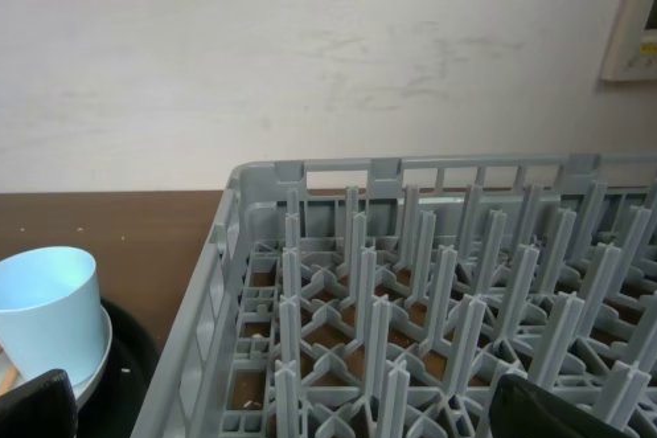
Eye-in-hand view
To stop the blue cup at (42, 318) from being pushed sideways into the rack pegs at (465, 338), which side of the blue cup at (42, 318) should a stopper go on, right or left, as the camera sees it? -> right
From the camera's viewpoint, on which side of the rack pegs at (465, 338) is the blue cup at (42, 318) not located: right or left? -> right
